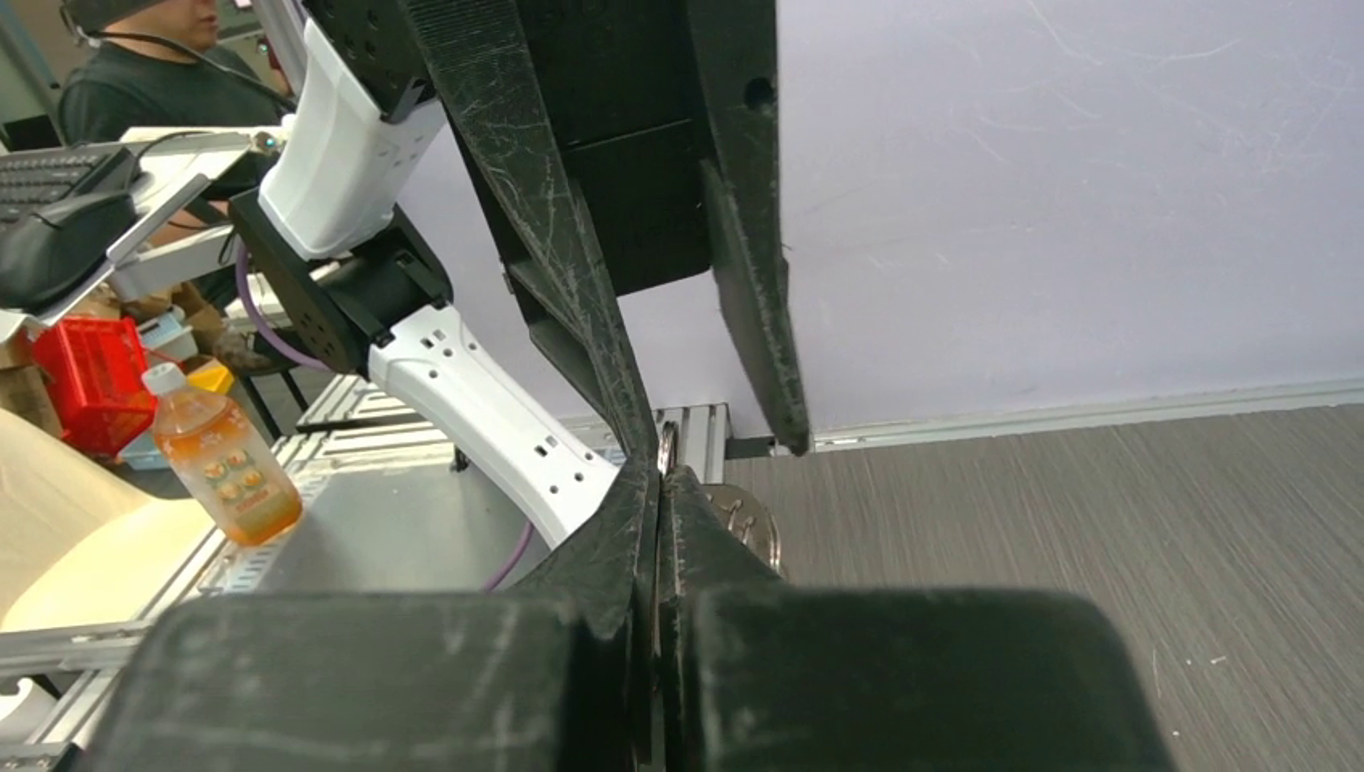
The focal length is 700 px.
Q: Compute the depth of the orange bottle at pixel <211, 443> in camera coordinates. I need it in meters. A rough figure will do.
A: Estimated at 0.66 meters.
